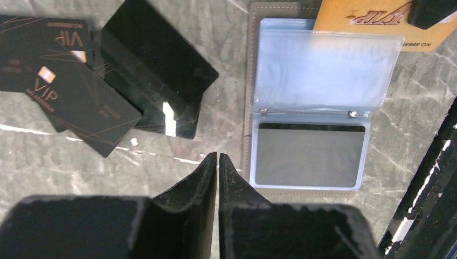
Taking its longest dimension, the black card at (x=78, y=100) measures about 88 millimeters.
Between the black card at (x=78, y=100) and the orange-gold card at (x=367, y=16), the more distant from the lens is the black card.
